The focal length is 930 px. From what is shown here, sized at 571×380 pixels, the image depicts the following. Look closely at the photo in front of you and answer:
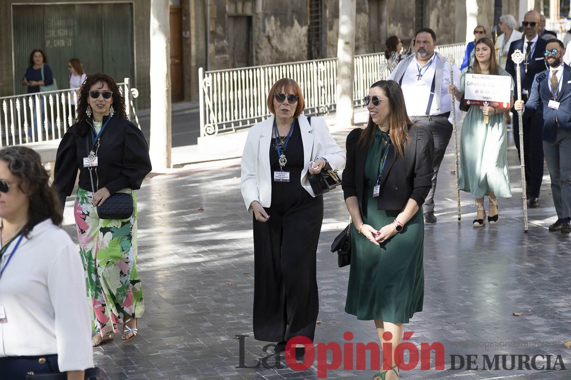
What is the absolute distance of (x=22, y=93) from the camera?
68.2 ft

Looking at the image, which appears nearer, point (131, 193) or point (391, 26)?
point (131, 193)

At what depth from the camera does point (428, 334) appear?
22.7ft

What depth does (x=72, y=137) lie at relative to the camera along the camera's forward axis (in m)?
6.67

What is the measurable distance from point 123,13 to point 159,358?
58.1 ft

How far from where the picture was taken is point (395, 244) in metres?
5.81

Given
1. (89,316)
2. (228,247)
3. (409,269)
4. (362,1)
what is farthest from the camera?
(362,1)

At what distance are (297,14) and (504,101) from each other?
20482mm

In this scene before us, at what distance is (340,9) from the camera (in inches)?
755

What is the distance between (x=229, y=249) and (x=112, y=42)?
1420 cm

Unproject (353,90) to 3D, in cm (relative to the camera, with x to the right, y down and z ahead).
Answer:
(144, -212, 1988)

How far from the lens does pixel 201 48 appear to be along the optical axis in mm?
25562

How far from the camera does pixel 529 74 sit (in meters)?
12.2

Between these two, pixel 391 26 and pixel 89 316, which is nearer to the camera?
pixel 89 316

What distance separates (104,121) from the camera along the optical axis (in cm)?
668

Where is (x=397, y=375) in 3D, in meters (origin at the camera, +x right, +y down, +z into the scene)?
(0.70, 1.15, 5.81)

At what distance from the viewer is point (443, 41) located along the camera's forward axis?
39.5 m

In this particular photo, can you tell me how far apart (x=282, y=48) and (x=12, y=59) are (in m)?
10.9

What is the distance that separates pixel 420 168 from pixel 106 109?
229cm

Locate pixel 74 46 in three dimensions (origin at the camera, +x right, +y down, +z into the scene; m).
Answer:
(-4.94, -3.37, 21.88)

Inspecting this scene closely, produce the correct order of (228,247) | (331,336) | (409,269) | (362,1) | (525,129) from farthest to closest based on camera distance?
(362,1), (525,129), (228,247), (331,336), (409,269)

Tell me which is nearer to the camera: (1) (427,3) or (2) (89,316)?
(2) (89,316)

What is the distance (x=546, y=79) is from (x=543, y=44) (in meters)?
2.06
